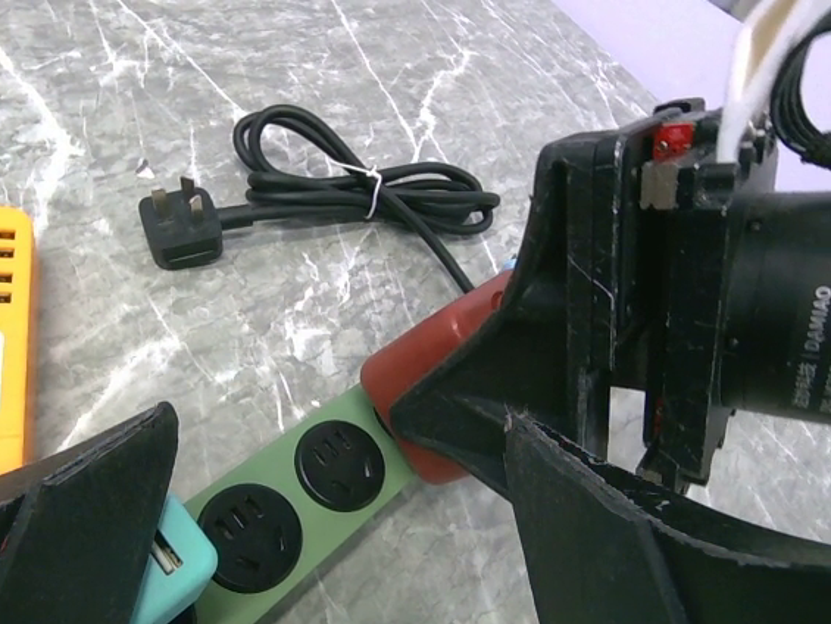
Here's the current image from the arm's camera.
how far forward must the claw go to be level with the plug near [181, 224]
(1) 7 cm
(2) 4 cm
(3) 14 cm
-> (3)
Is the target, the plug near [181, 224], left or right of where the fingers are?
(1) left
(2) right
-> (1)
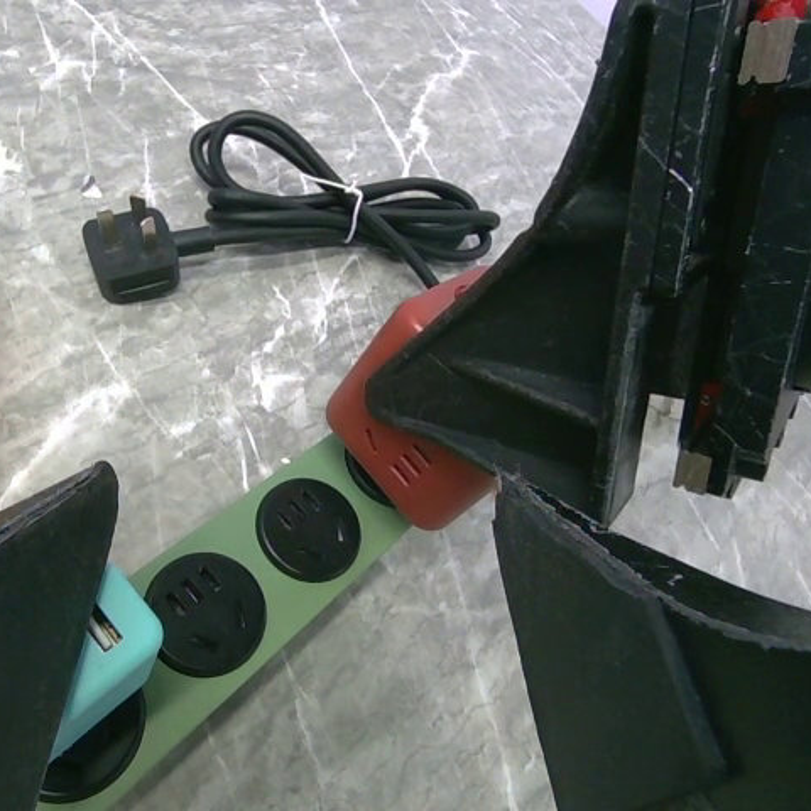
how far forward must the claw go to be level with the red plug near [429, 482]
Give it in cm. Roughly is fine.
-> 3 cm.
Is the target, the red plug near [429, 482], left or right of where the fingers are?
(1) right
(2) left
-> (1)
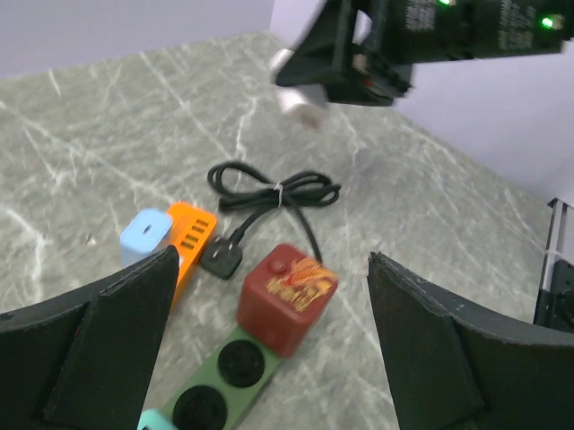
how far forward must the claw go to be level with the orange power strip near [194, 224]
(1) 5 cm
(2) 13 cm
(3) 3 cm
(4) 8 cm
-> (2)
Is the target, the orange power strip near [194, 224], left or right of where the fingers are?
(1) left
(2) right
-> (1)
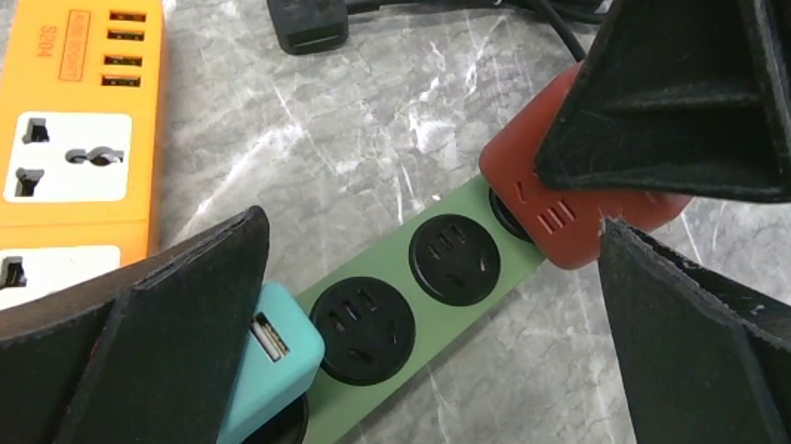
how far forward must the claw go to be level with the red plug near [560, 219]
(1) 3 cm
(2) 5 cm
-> (1)
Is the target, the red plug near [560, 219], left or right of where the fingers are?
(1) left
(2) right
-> (2)
